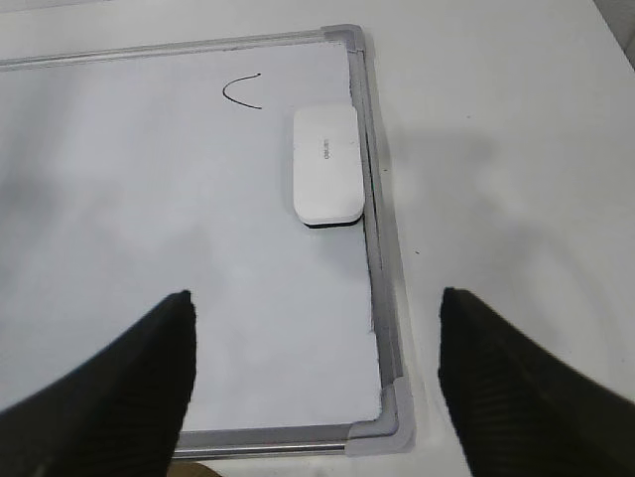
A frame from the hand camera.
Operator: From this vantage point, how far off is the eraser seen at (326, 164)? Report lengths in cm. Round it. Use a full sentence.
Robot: Seen from the camera, the eraser seen at (326, 164) lies at a depth of 43 centimetres.
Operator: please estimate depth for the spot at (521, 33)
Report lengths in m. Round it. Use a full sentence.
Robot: The camera sees the spot at (521, 33) at a depth of 0.55 metres.
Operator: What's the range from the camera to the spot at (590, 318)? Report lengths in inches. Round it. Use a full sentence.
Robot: In this image, the depth of the spot at (590, 318) is roughly 15 inches.
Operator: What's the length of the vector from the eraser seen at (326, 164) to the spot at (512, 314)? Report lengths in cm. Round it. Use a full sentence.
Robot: The distance from the eraser seen at (326, 164) to the spot at (512, 314) is 20 centimetres.
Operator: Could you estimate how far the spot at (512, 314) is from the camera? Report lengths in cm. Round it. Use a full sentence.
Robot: The camera sees the spot at (512, 314) at a depth of 39 centimetres.
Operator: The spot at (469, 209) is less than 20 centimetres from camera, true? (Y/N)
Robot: N
